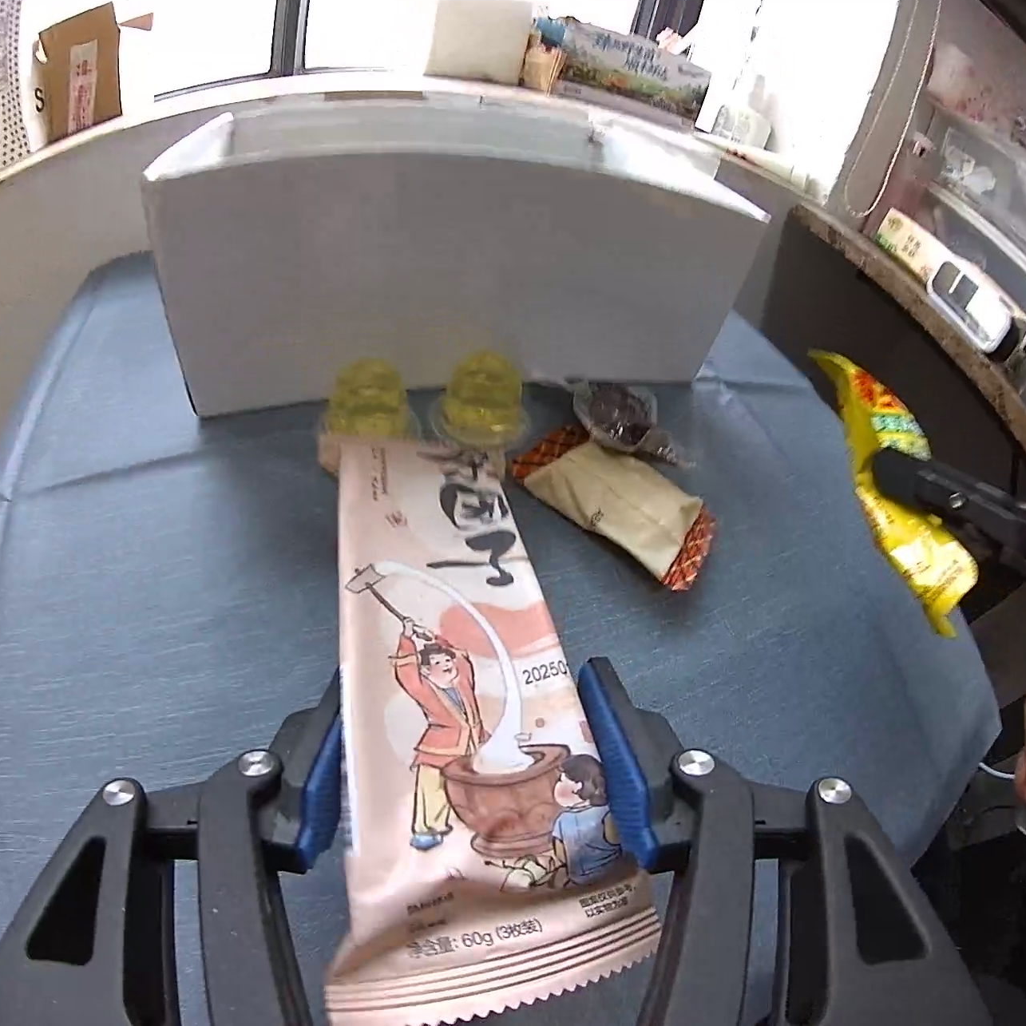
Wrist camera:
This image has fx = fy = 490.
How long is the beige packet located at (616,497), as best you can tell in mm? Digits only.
85
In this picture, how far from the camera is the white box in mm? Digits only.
149
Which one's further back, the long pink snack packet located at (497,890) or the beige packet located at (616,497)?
beige packet
